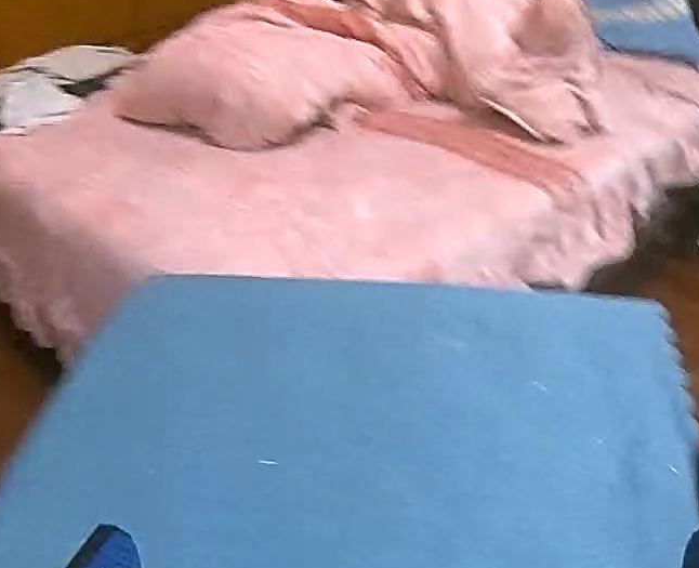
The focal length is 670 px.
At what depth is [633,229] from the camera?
4.480ft

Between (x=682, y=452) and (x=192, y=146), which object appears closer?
(x=682, y=452)

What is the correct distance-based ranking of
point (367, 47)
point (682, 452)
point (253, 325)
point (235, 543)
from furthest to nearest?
point (367, 47) → point (253, 325) → point (682, 452) → point (235, 543)

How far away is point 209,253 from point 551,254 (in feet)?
1.964

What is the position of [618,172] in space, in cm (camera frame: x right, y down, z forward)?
(54.6, -23.9, 128.0)

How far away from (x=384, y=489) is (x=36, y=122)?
1.426 m

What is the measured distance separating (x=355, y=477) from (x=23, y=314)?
1.129 meters

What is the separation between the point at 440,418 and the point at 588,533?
0.526ft

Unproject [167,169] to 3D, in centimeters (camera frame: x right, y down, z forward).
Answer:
(-32.9, -20.9, 116.0)

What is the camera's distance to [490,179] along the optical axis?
1131mm

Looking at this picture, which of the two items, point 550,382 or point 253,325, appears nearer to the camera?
point 550,382

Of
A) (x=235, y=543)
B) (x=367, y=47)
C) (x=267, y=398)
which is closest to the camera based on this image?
(x=235, y=543)

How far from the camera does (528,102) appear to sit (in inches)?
49.51

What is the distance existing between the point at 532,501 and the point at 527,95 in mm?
985

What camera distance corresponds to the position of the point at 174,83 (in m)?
1.297

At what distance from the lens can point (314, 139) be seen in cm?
127.6

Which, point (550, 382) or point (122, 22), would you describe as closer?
point (550, 382)

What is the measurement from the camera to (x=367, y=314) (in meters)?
0.674

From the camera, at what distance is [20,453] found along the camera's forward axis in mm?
516

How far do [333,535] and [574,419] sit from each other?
230mm

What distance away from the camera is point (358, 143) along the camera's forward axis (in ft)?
4.115

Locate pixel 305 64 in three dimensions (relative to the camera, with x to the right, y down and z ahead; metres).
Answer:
(-0.088, -0.420, 1.225)

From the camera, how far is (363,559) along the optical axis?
42.1 centimetres
